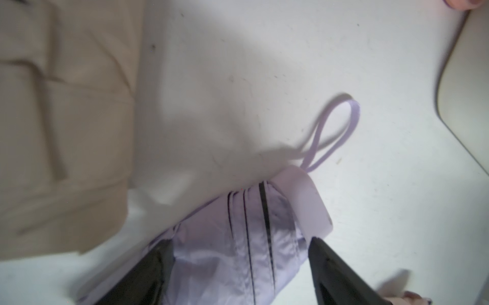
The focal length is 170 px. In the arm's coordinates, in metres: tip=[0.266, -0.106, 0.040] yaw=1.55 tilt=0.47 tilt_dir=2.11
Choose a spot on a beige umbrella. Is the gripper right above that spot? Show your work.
Beige umbrella: at (61, 119)
Where the gripper would land: (224, 214)
Error right in the image ≈ -0.059 m
Error up in the image ≈ 0.068 m
Image right, in the arm's axes = (cos(yaw), sin(yaw)) = (cos(1.55), sin(1.55)) = (0.021, 1.000)
Image up, in the arm's axes = (-sin(yaw), cos(yaw)) = (-1.000, 0.021)
Move = error right · image right + error up · image up = -0.059 · (0.021, 1.000) + 0.068 · (-1.000, 0.021) = (-0.069, -0.058) m
Goal = tip + move = (0.266, -0.106) + (-0.069, -0.058) = (0.197, -0.164) m
Length of the move = √((-0.069)² + (-0.058)²) = 0.090 m
Lined up (within 0.02 m)? 0.090 ≥ 0.02, so no
